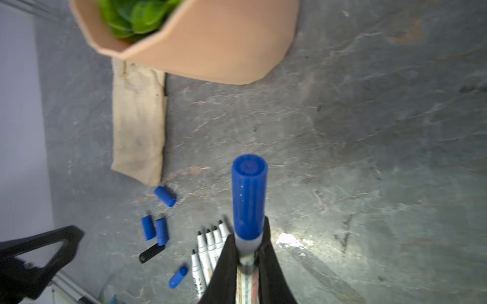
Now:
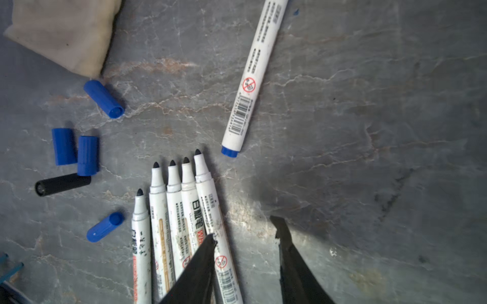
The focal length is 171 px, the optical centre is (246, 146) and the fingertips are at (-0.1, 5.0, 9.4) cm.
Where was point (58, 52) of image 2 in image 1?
[138, 173]
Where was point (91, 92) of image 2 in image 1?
[157, 193]
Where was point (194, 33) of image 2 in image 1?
[205, 150]
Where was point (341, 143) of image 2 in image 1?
[302, 203]
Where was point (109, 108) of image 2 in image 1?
[168, 202]
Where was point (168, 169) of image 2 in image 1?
[206, 235]
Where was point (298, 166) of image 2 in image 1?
[281, 222]
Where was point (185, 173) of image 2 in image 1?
[216, 236]
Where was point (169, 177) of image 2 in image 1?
[207, 240]
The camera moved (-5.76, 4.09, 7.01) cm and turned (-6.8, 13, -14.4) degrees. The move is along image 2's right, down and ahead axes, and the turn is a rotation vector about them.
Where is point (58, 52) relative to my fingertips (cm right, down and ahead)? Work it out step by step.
In image 1: (138, 173)
Lens distortion: small, but non-square pixels can throw off triangulation
Depth by eye ≈ 15.9 cm
Right of the camera ≈ -17.6 cm
Down from the camera ≈ -8.2 cm
Offset = (right, down, depth) − fingertips = (-17.6, -8.2, 15.9) − (-0.1, 5.0, 9.4) = (-17.5, -13.2, 6.5) cm
Between the fingers? no
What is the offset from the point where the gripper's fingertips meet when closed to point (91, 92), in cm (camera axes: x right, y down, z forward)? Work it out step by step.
In image 1: (157, 193)
Lens distortion: small, but non-square pixels can throw off triangulation
Depth by eye ≈ 14.5 cm
Right of the camera ≈ -13.2 cm
Down from the camera ≈ -4.3 cm
Offset = (right, down, depth) − fingertips = (-13.2, -4.3, 14.5) − (-0.1, 5.0, 9.4) = (-13.1, -9.3, 5.1) cm
Between the fingers? no
